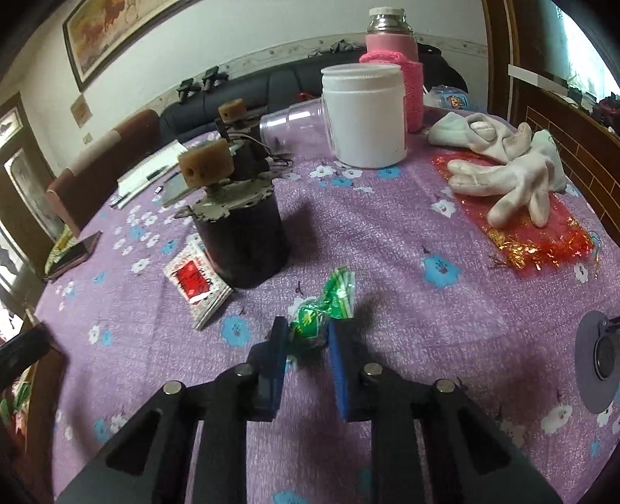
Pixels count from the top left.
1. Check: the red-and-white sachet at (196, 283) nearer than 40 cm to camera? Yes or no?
yes
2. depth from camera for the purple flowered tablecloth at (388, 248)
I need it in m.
0.139 m.
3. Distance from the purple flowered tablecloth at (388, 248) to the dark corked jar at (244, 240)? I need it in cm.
Roughly 8.6 cm in a straight line.
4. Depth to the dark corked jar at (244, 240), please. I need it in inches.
The dark corked jar at (244, 240) sits about 5.5 in away.
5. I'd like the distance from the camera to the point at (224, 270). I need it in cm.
That's 15.1 cm.
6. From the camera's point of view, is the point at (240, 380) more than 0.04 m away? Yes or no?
yes
